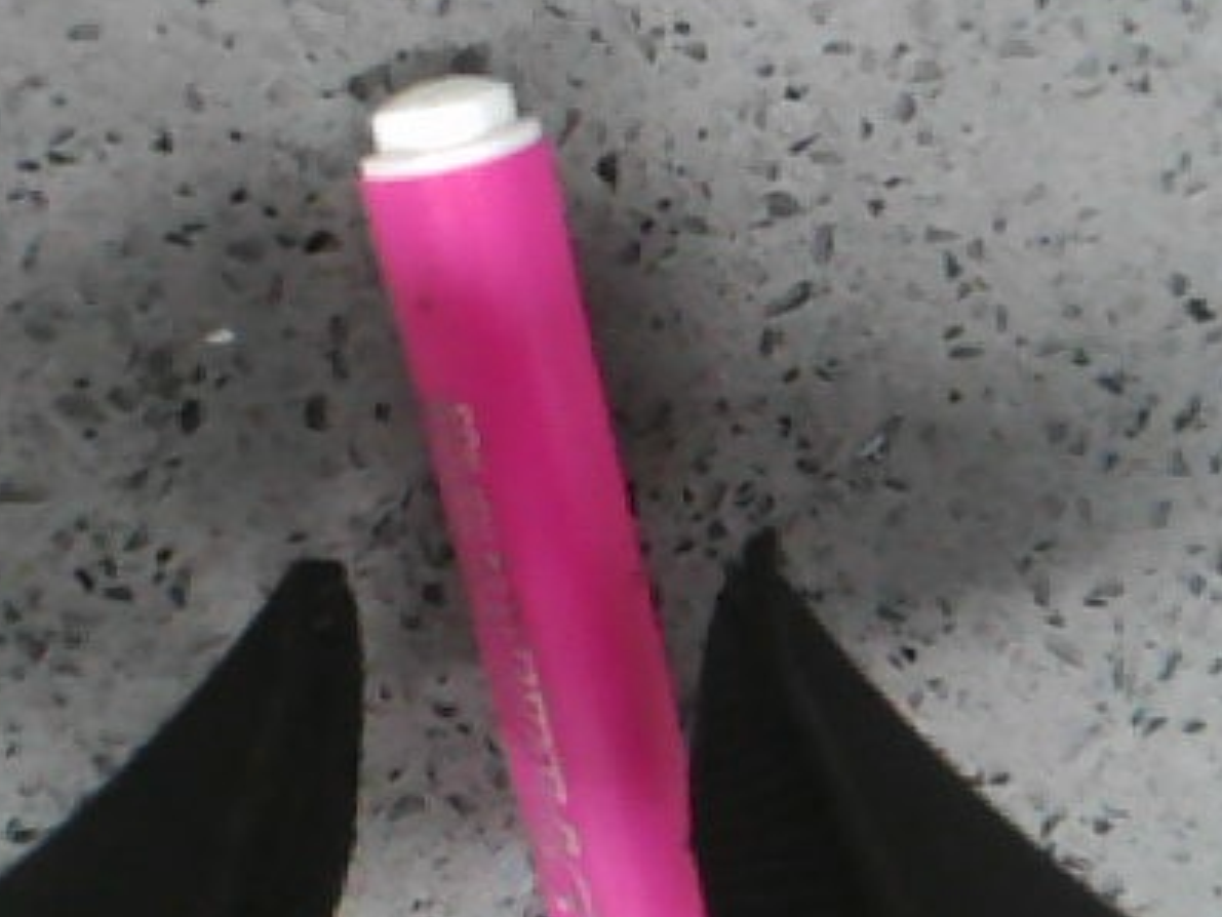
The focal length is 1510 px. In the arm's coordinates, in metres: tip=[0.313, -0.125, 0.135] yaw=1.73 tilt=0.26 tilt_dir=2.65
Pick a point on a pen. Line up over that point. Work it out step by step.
Pen: at (497, 460)
Going straight down, the gripper lands at: (518, 627)
Gap right in the image ≈ -0.003 m
Gap up in the image ≈ 0.015 m
Image right, in the arm's axes = (cos(yaw), sin(yaw)) = (cos(1.73), sin(1.73)) = (-0.159, 0.987)
Image up, in the arm's axes = (-sin(yaw), cos(yaw)) = (-0.987, -0.159)
Move = gap right × image right + gap up × image up = -0.003 × (-0.159, 0.987) + 0.015 × (-0.987, -0.159) = (-0.014, -0.005) m
New position = tip + move = (0.313, -0.125) + (-0.014, -0.005) = (0.299, -0.130) m
Distance to move = √((-0.014)² + (-0.005)²) = 0.015 m
Already lined up (within 0.02 m)? 0.015 < 0.02, so yes
